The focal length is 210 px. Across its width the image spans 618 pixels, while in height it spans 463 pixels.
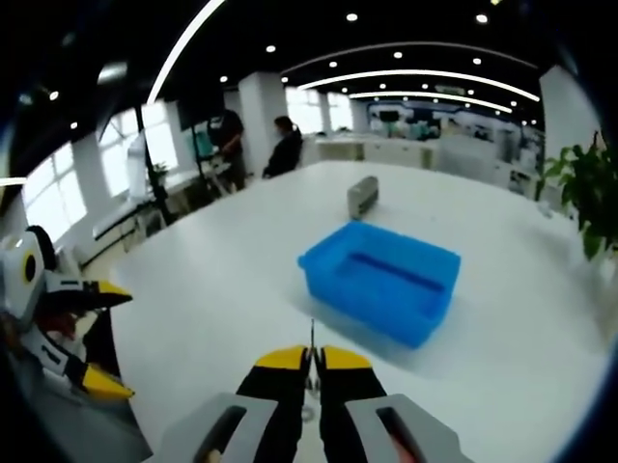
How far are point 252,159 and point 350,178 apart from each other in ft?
12.473

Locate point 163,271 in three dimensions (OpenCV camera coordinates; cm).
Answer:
(-30.8, 5.4, 34.2)

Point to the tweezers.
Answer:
[311,336]

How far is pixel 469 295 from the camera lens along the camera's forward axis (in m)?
0.212

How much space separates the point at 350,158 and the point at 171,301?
359.8 centimetres

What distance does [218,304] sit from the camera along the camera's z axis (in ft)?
0.852

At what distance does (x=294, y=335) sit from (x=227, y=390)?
0.098 metres

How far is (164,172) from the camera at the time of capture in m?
2.175

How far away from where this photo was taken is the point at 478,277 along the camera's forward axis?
0.769 ft

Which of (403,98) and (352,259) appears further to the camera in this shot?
(403,98)

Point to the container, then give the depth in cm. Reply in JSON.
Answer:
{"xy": [381, 280], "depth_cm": 26.5}

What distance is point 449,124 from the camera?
11.833ft

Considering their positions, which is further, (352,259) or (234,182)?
(234,182)

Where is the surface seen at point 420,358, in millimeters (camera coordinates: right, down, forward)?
(110, 114, 162)

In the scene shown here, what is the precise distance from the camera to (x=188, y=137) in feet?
4.531

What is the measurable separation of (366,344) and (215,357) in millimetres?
166

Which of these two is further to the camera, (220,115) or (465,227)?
(220,115)

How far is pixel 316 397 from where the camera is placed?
0.147 m

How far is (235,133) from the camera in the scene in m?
2.006
